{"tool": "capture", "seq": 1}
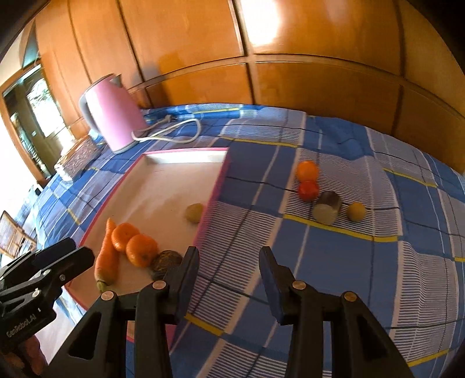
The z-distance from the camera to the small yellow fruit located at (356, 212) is 18cm.
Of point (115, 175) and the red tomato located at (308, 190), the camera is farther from point (115, 175).
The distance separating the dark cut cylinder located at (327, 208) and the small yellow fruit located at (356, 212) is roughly 5cm.
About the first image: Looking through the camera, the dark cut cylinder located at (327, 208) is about 18cm away.
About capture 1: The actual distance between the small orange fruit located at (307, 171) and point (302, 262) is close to 13cm.
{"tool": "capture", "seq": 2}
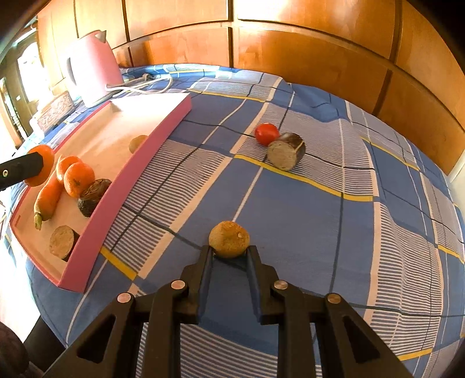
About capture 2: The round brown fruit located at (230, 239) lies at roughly 11cm from the camera.
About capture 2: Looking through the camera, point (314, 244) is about 13cm away.
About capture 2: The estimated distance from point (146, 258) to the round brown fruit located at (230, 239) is 7cm.
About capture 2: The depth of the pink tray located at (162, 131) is 20cm.
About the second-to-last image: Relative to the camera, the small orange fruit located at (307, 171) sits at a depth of 23cm.
